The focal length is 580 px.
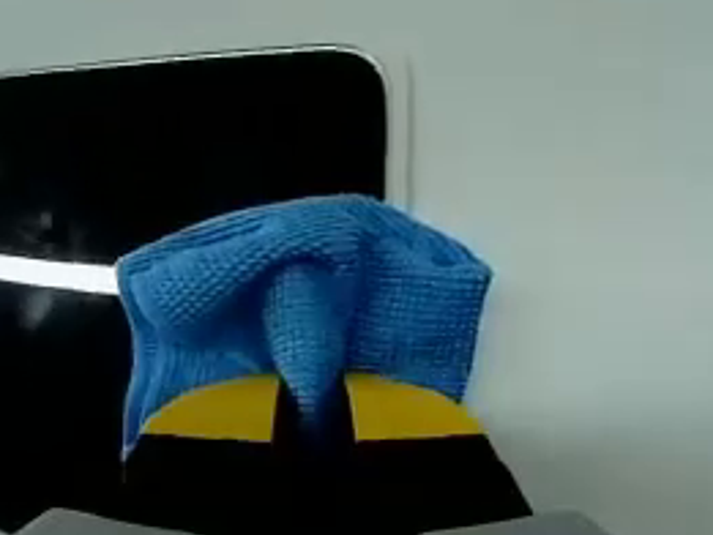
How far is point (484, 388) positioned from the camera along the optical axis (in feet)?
0.458

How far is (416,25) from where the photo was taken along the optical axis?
16.3cm

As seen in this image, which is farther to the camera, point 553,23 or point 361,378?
point 553,23

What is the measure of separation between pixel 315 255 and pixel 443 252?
0.029 metres

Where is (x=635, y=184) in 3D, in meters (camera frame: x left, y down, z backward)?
(-0.077, -0.019, -0.145)

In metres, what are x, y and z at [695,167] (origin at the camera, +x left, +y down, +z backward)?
(-0.098, -0.022, -0.143)

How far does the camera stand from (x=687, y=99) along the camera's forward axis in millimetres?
147

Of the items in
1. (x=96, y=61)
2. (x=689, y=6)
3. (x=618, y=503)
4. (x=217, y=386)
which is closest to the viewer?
(x=217, y=386)

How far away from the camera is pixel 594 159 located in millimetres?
148

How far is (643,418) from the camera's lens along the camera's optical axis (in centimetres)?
13.3

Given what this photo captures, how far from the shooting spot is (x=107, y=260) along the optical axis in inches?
6.07

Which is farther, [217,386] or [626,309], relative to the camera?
[626,309]

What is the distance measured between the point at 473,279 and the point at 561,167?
2.03 inches

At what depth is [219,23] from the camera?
0.567 feet

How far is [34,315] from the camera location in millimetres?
154

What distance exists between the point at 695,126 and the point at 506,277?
0.240 ft
